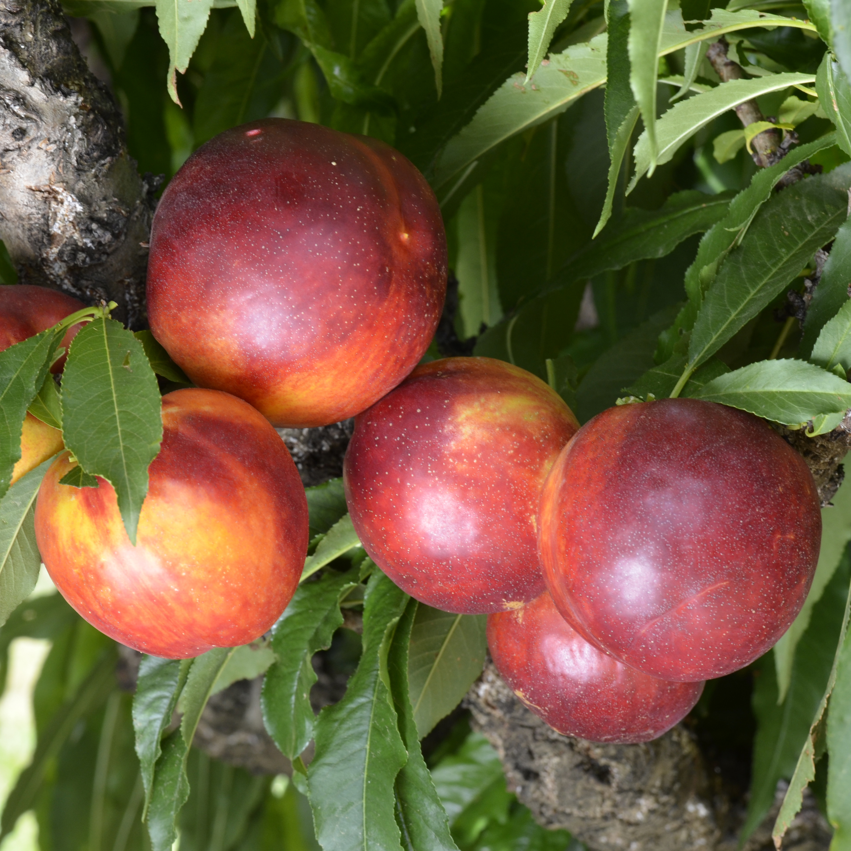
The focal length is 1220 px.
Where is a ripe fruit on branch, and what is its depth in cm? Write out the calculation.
Position in the image: (298, 269)
Edge pixels: (193, 154), (397, 381)
Apparent size = √((397 - 193)² + (381 - 154)²) = 305 px
Actual size ≈ 7.0 cm
Distance = focal length · actual size / apparent size = 1220 · 7.0 / 305 = 28.0 cm
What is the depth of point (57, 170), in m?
0.303
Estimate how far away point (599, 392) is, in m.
0.364
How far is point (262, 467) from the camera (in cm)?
27.4
